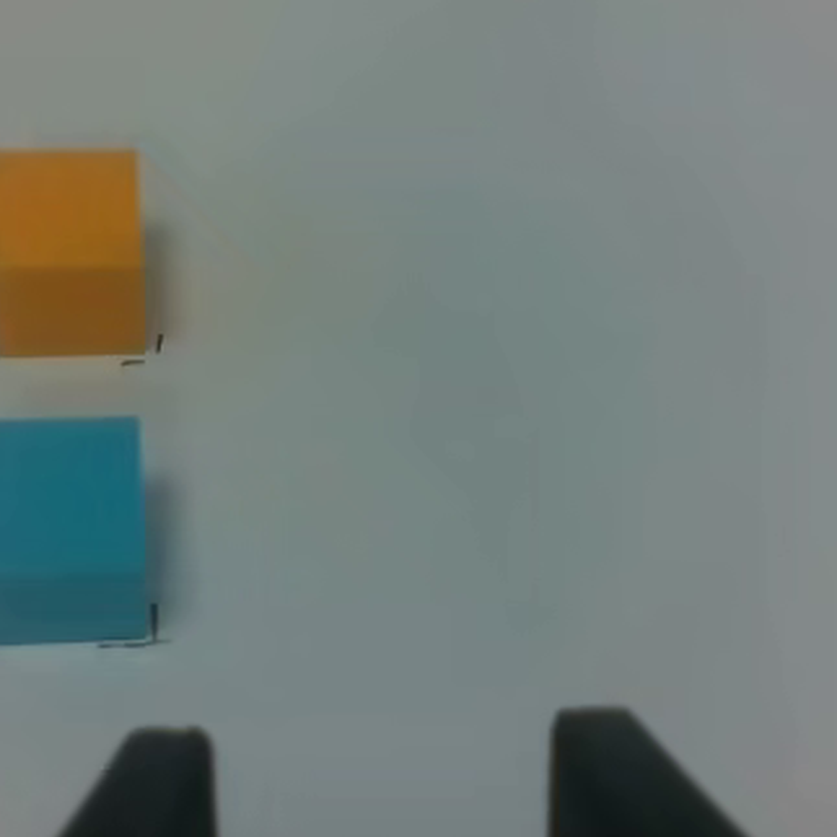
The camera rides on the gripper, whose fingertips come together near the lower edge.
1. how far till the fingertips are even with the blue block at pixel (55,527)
21.9 centimeters
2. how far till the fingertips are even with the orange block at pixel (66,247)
28.5 centimeters
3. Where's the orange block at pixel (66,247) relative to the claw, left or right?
left
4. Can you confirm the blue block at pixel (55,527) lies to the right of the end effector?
no
